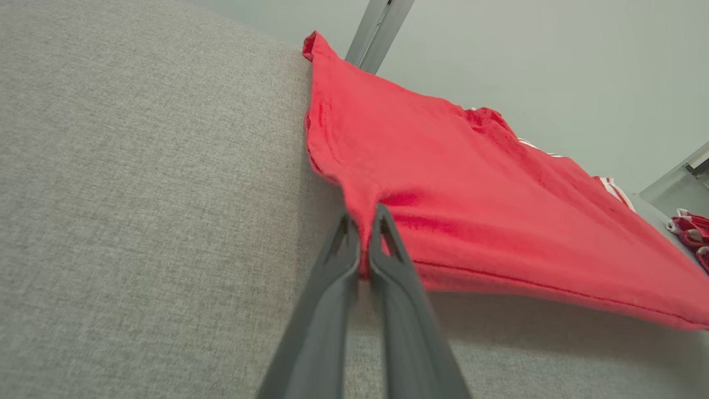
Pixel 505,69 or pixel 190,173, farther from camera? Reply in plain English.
Farther: pixel 505,69
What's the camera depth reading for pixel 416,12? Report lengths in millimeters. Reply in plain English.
I'd say 622 mm.
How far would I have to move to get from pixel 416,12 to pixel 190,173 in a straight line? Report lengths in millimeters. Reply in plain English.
The distance is about 600 mm.
